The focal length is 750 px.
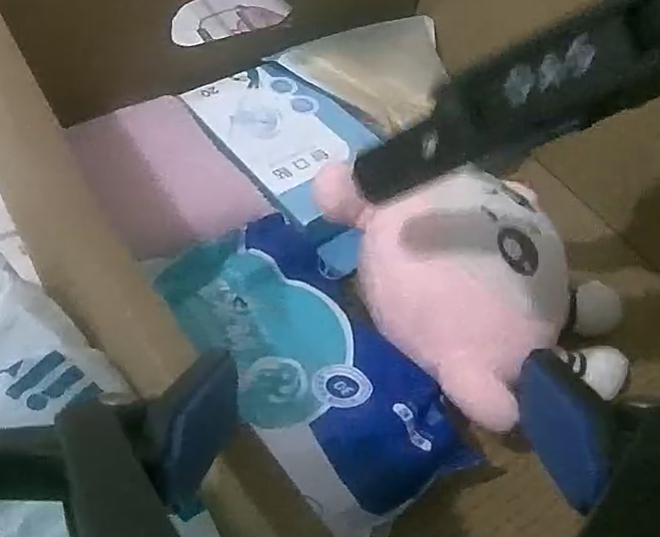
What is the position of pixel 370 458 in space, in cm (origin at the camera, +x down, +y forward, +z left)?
(6.3, 24.4, -1.3)

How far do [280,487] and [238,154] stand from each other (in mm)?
224

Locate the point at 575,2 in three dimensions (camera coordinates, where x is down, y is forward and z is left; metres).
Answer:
(-0.139, 0.362, -0.129)

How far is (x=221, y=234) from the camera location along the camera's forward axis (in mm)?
315

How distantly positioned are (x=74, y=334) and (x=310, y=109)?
21.3 cm

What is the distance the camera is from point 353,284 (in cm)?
29.6

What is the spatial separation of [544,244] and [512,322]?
0.037 meters

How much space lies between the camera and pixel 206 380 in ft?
0.407

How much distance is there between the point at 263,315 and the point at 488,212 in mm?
91

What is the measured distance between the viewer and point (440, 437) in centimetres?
25.5

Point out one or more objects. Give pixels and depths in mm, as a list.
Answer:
- cardboard box (51, 149): 216 mm
- pink plush toy (452, 280): 265 mm

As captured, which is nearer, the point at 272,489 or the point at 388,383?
the point at 272,489

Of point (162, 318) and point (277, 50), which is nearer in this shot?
point (162, 318)

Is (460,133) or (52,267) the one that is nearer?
(460,133)

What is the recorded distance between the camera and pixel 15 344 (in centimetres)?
19.0

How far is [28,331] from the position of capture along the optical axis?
195 mm

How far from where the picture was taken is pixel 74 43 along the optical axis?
1.059 feet

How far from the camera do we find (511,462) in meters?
0.290
